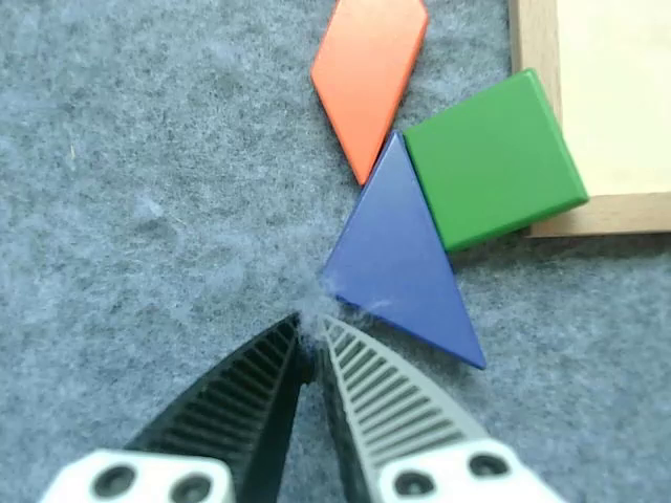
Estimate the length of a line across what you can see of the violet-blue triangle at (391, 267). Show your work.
Physical size ≈ 3.1 cm
Edge pixels: (328, 291), (443, 248)
Apparent size = √((443 - 328)² + (291 - 248)²) = 123 px
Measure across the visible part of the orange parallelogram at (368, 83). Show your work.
Physical size ≈ 2.5 cm
Edge pixels: (314, 62), (402, 96)
Apparent size = √((402 - 314)² + (96 - 62)²) = 94 px
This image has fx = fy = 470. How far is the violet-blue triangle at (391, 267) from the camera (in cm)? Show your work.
Depth = focal length × physical size / apparent size = 470 × 3.1 / 123 = 11.8 cm
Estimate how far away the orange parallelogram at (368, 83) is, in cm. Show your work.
Depth = focal length × physical size / apparent size = 470 × 2.5 / 94 = 12.5 cm
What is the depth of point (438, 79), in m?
0.133
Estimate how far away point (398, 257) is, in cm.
12.0
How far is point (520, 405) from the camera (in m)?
0.127
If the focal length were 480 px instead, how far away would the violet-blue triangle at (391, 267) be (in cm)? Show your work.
Depth = focal length × physical size / apparent size = 480 × 3.1 / 123 = 12.1 cm
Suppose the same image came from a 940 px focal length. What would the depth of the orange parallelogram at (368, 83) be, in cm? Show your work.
Depth = focal length × physical size / apparent size = 940 × 2.5 / 94 = 25.0 cm
